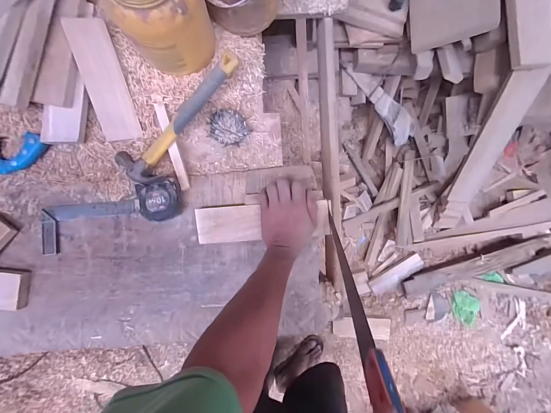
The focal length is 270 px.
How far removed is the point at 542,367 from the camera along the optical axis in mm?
1322

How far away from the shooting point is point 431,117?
46.95 inches

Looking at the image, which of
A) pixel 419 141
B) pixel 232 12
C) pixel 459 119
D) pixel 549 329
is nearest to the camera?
pixel 232 12

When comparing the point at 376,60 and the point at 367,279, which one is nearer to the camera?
the point at 376,60

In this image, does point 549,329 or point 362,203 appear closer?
point 362,203

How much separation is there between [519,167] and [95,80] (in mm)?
1661

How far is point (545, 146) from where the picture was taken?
1.233 m

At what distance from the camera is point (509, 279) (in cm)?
120.9

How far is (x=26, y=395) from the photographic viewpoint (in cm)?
105.5

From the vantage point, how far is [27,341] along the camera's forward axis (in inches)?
21.43

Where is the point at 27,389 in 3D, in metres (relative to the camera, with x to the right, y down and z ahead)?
(-0.981, 0.723, 1.052)

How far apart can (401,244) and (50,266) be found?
3.616 ft

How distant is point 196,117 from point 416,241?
3.265 feet

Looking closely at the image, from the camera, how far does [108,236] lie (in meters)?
0.553

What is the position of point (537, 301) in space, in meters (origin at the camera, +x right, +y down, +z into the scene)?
(1.242, 0.449, 1.260)

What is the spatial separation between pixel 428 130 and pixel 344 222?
0.602 m

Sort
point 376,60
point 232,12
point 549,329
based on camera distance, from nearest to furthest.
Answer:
point 232,12, point 376,60, point 549,329

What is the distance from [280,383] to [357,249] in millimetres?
708

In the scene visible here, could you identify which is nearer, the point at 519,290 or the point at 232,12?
the point at 232,12

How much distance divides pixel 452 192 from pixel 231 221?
951mm

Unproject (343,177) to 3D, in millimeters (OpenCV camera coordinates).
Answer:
(266, -112, 1033)

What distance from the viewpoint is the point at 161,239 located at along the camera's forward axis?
1.841ft

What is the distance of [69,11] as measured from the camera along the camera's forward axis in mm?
513
